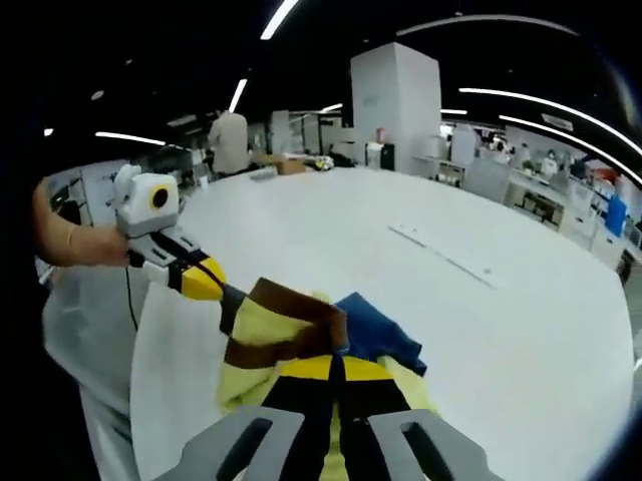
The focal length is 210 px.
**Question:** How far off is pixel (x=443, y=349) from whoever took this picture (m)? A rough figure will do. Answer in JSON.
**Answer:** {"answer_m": 0.2}

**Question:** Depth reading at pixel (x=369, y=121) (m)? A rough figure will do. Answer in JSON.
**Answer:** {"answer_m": 2.6}

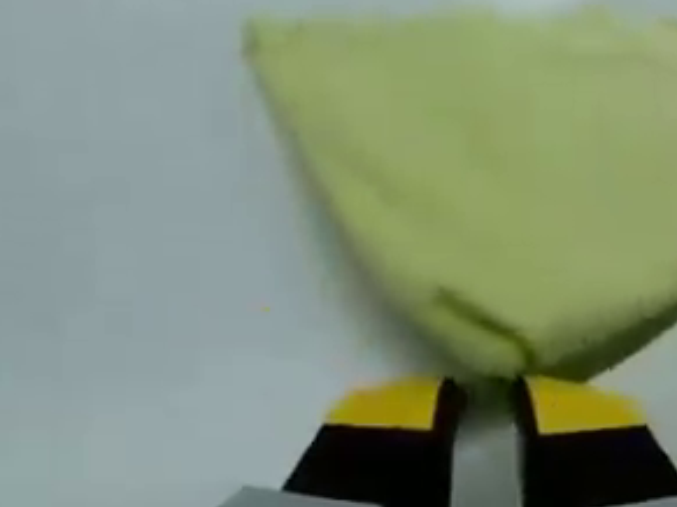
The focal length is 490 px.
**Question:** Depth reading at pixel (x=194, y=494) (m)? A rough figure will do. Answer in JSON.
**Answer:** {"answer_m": 0.1}

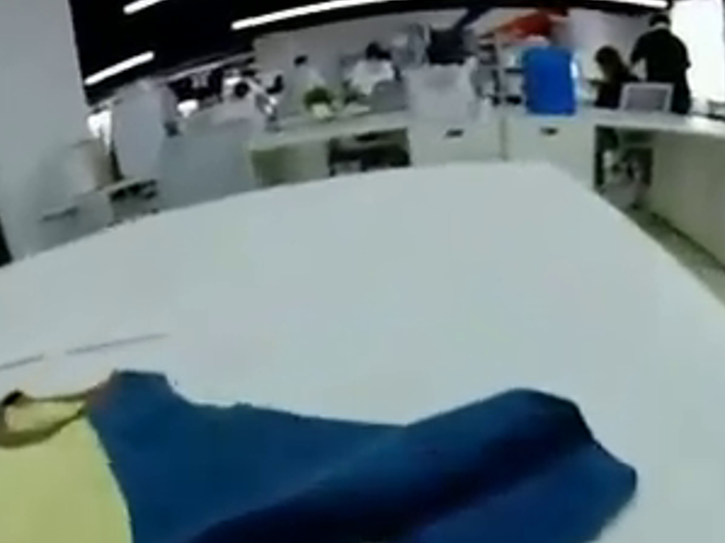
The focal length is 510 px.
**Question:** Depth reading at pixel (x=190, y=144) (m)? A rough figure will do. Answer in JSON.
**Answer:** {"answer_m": 1.9}

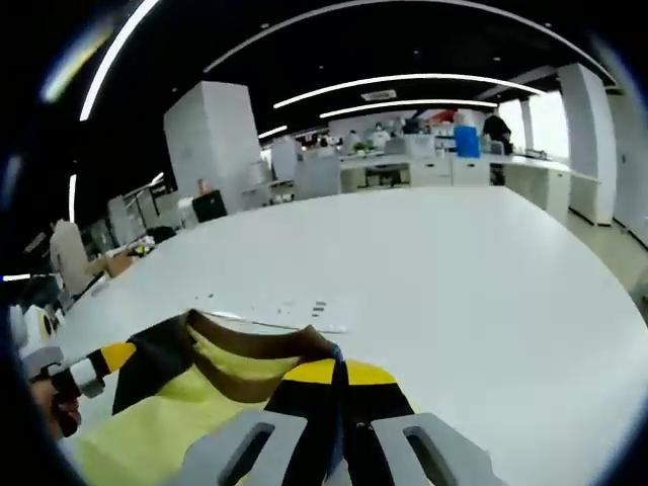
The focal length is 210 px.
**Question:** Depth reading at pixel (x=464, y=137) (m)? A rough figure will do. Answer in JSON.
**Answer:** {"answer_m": 1.6}

